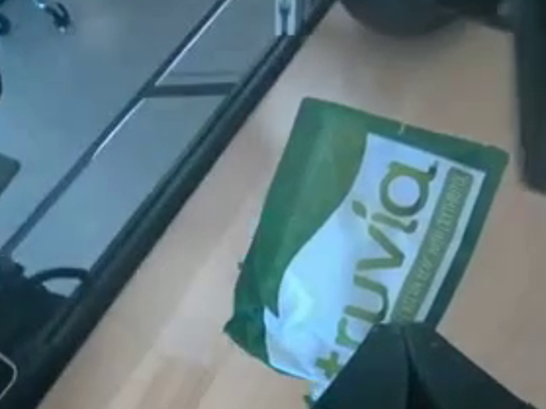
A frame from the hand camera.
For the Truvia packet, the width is 3.7 cm.
